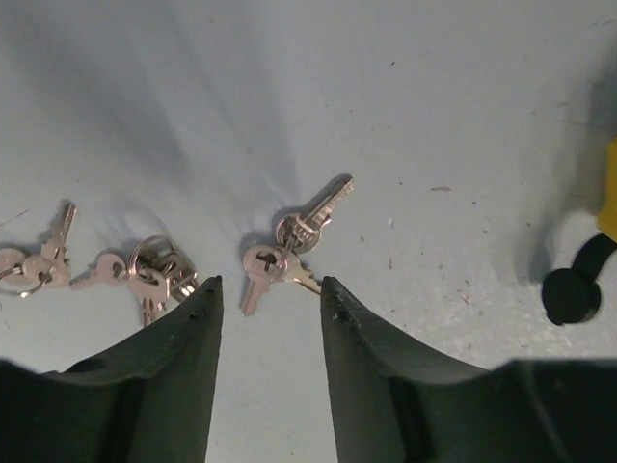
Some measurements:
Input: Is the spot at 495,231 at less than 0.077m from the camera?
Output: no
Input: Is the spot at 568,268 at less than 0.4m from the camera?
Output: yes
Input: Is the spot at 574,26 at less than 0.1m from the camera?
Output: no
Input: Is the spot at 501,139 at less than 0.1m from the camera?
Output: no
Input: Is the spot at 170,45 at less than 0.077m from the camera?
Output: no
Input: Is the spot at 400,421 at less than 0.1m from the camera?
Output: yes
